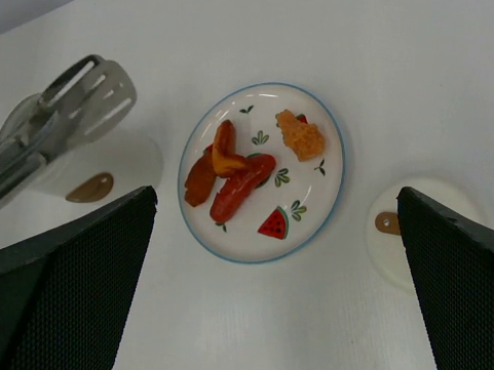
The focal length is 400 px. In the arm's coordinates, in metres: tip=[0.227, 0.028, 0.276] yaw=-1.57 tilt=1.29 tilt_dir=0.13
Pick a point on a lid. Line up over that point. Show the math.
Lid: at (390, 253)
Spot straight below the gripper: (386, 256)
Offset right in the picture ≈ 0.004 m
Offset up in the picture ≈ 0.003 m
Picture right, in the arm's axes = (cos(yaw), sin(yaw)) = (cos(-1.57), sin(-1.57)) = (0.001, -1.000)
Picture up, in the arm's axes = (-sin(yaw), cos(yaw)) = (1.000, 0.001)
Move = offset right × picture right + offset up × picture up = 0.004 × (0.001, -1.000) + 0.003 × (1.000, 0.001) = (0.003, -0.004) m
New position = tip + move = (0.227, 0.028) + (0.003, -0.004) = (0.230, 0.024) m
Distance to move = √(0.003² + (-0.004)²) = 0.005 m
Already lined up (within 0.02 m)? 0.005 < 0.02, so yes
